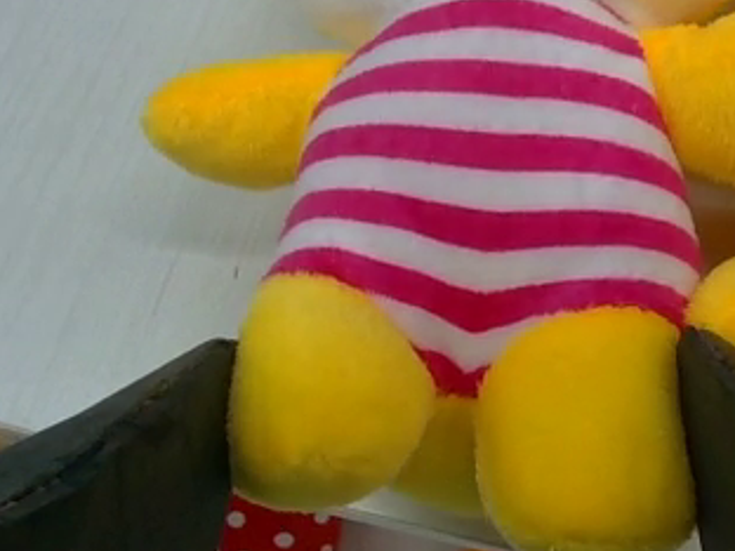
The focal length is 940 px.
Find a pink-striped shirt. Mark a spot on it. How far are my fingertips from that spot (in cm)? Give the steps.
Where the fingertips would meet: at (459, 355), depth ≈ 14.9 cm
Pink-striped shirt: at (495, 187), depth ≈ 14.9 cm
Ahead = object depth - fingertip depth = 14.9 - 14.9 = 0.0 cm
Right of the fingertips ≈ 0.6 cm
Down from the fingertips ≈ -2.7 cm
Distance = √(ahead² + right² + down²) = √(0.0² + 0.6² + (-2.7)²) = 2.8 cm
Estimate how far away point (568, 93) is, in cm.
15.5
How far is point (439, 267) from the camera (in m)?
0.15
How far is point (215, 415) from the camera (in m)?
0.13
